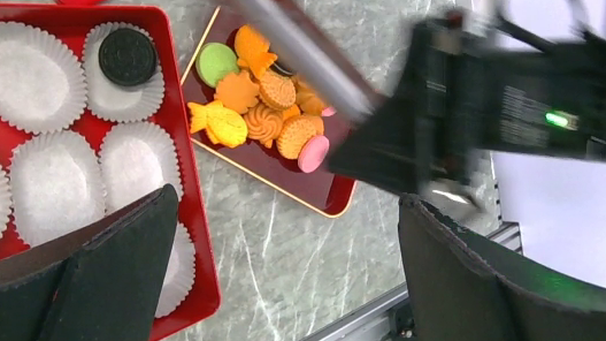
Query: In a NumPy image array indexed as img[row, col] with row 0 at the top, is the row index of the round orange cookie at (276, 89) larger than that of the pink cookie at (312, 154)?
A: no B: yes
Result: A: no
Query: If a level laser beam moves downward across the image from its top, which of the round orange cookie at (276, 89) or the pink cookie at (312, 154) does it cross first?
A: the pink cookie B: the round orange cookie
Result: B: the round orange cookie
